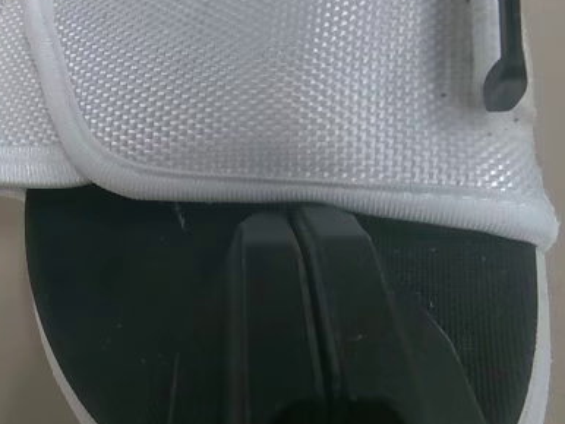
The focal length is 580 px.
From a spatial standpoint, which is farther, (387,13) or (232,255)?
(387,13)

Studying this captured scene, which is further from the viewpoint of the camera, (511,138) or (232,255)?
(511,138)

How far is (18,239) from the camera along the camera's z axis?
0.110 meters

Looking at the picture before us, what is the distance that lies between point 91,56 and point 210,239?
4.3 cm

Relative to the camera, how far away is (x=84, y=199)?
0.104 m

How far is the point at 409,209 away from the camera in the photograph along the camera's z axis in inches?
3.67

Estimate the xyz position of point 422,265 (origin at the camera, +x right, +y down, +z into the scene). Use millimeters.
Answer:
(22, 8, 94)

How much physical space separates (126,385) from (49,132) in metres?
0.048

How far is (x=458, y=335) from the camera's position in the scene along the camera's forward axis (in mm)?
92

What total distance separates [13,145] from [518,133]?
90 millimetres

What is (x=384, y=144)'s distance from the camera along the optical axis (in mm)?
93

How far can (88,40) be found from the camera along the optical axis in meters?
0.108

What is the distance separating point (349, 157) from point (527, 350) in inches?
1.64

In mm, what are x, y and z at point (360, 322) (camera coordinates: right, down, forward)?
(8, 12, 63)

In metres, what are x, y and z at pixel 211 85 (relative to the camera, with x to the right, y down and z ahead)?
(-0.012, -0.022, 0.099)

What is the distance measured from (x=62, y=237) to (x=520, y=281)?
8.0 centimetres

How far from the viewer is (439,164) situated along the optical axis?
0.093 metres

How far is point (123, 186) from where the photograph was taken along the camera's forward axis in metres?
0.098

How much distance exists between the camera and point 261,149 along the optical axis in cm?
9.5

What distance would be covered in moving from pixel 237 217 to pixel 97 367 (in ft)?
0.111

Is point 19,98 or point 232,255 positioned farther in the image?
point 19,98
